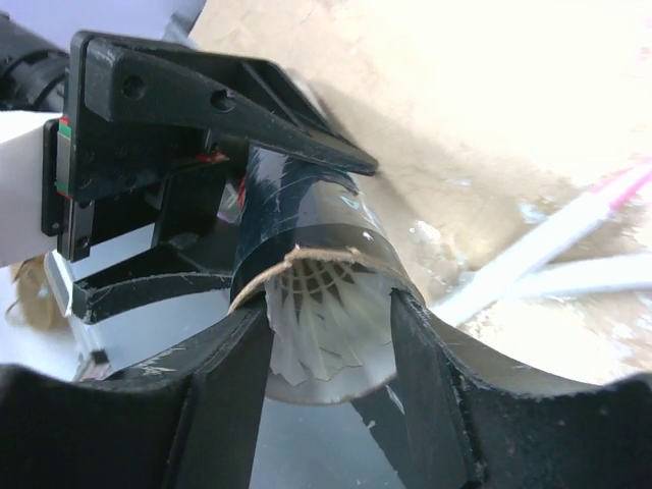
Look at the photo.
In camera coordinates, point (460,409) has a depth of 0.069 m.
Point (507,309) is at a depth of 0.344 m.
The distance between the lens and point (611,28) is 0.304 m.
